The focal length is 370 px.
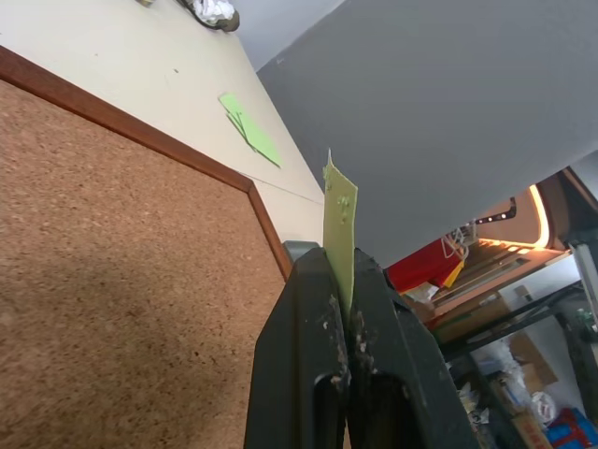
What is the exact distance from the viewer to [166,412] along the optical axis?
0.409 ft

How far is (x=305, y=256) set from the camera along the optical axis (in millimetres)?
83

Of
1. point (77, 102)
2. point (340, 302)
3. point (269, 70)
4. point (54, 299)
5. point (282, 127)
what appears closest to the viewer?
point (340, 302)

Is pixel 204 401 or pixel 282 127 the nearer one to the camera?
pixel 204 401

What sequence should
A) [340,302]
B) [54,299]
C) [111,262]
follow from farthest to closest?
[111,262]
[54,299]
[340,302]

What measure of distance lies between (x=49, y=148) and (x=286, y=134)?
1.653ft

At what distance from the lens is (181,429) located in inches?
4.96

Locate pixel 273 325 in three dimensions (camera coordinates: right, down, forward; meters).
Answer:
(-0.005, 0.018, 0.067)

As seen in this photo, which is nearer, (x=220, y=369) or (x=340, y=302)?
(x=340, y=302)

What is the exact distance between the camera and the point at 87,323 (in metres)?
0.117

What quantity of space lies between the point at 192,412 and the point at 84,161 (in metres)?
0.114

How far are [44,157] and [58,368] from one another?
83mm

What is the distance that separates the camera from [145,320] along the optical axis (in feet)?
0.454

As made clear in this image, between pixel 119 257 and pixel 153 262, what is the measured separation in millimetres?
18

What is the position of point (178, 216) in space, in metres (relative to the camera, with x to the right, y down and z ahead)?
(-0.065, -0.007, 0.197)

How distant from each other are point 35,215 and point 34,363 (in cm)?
5.1

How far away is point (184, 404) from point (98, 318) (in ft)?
0.144

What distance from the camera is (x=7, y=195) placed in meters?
0.118

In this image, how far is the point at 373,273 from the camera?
7.5 centimetres

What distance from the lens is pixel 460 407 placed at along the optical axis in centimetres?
5.5

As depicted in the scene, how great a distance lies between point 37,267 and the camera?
4.47 inches

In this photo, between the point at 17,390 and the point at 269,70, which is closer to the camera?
the point at 17,390

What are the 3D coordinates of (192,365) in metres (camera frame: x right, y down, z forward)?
(-0.042, 0.055, 0.146)
